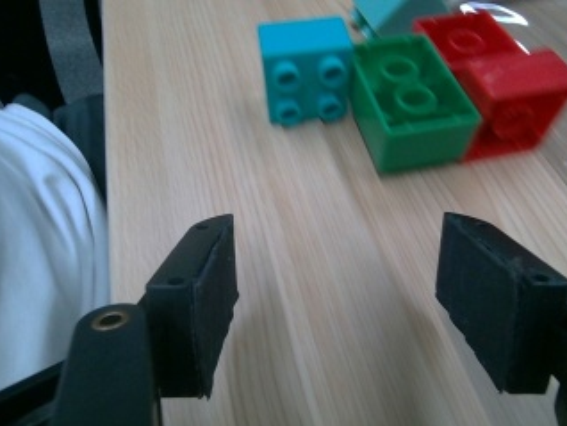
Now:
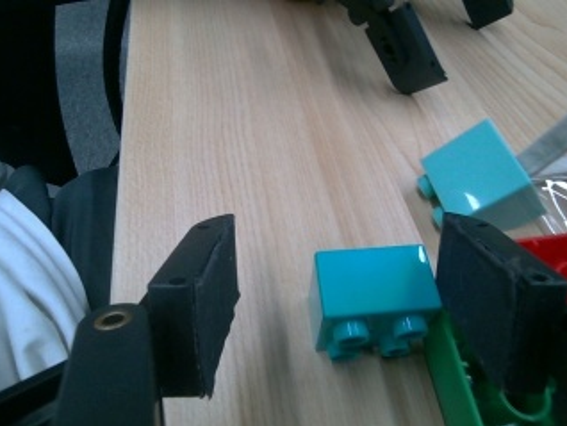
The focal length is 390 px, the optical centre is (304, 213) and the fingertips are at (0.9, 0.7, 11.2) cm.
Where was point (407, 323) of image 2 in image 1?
[327, 60]
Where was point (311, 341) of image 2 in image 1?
[265, 118]
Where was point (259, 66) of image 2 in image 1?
out of view
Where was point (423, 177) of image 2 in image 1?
[354, 9]
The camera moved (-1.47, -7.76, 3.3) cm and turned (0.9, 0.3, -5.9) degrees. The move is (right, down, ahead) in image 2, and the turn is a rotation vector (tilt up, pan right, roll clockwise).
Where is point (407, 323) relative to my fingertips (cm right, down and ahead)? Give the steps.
Match in image 1: (327, 60)
Lens distortion: small
With the camera's turn undone = (327, 60) rotated by (-0.9, -0.3, 5.9) degrees = (340, 70)
Parallax in y = 70 - 323 = -253 px
Pixels from centre = 70 - 213 = -143 px
Depth = (focal length × move down - pixels from centre × move ahead) / parallax = (390 × (-7.76) - (-143) × 3.3) / (-253) = (-3026.4 - (-471.9)) / (-253) = -2554.5 / (-253) = 10.1 cm
Right of the camera = (x - centre x) × depth / focal length = (407 - 304) × 10.1 / 390 = 2.7 cm
Down from the camera = (y - centre y) × depth / focal length = (323 - 213) × 10.1 / 390 = 2.8 cm
From the fingertips = (right, down, depth) - fingertips = (2.7, 2.8, 10.1) - (0.9, 0.7, 11.2) = (1.8, 2.1, -1.1) cm
Would the fingertips close on that exact spot? maybe
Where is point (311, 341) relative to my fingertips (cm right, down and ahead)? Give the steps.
Match in image 1: (265, 118)
Lens distortion: small
With the camera's turn undone = (265, 118) rotated by (-0.9, -0.3, 5.9) degrees = (273, 121)
Parallax in y = 121 - 341 = -220 px
Pixels from centre = 121 - 213 = -92 px
Depth = (focal length × move down - pixels from centre × move ahead) / parallax = (390 × (-7.76) - (-92) × 3.3) / (-220) = (-3026.4 - (-303.6)) / (-220) = -2722.8 / (-220) = 12.4 cm
Right of the camera = (x - centre x) × depth / focal length = (311 - 304) × 12.4 / 390 = 0.2 cm
Down from the camera = (y - centre y) × depth / focal length = (341 - 213) × 12.4 / 390 = 4.1 cm
From the fingertips = (right, down, depth) - fingertips = (0.2, 4.1, 12.4) - (0.9, 0.7, 11.2) = (-0.7, 3.4, 1.2) cm
Would the fingertips close on that exact spot? no
